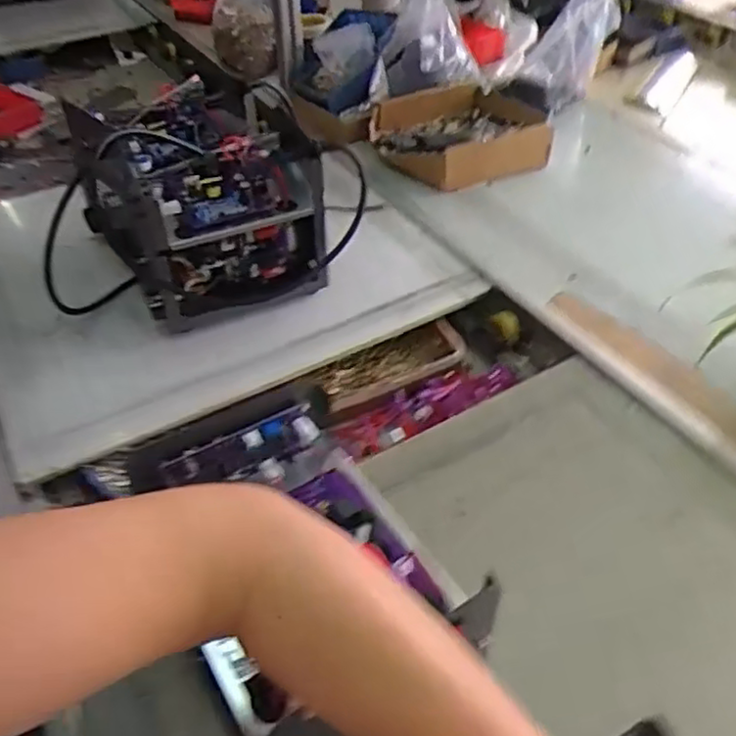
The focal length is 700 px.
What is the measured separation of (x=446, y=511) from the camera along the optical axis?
666mm

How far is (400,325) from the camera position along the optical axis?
87.5cm

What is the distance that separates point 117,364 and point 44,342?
12.6 centimetres

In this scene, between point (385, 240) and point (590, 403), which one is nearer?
point (590, 403)

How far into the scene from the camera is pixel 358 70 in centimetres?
121.6

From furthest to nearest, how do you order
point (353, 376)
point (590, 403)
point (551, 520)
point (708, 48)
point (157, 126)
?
point (708, 48) → point (157, 126) → point (353, 376) → point (590, 403) → point (551, 520)

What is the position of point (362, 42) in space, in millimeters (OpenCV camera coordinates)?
(-10, -595, 1279)

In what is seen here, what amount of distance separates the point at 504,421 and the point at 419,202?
517 mm

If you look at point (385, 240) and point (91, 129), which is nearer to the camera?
point (91, 129)

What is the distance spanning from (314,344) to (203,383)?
0.143 m

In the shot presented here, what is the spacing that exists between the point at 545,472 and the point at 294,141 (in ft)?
1.651

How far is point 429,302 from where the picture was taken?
3.003ft

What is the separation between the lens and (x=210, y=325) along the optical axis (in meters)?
0.840

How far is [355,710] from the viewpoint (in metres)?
0.274

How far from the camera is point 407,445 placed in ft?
2.377

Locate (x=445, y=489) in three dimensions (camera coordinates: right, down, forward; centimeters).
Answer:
(7.6, 11.9, 68.2)

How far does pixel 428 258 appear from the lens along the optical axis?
98.7 cm

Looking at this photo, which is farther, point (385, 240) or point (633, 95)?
point (633, 95)

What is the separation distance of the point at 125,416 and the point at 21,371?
161mm

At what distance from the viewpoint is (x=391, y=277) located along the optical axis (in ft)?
3.115

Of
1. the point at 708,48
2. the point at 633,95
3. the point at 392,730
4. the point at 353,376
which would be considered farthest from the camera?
the point at 708,48

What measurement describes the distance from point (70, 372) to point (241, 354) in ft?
0.656

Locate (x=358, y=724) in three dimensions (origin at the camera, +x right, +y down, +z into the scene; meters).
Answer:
(-0.004, 0.141, 0.277)
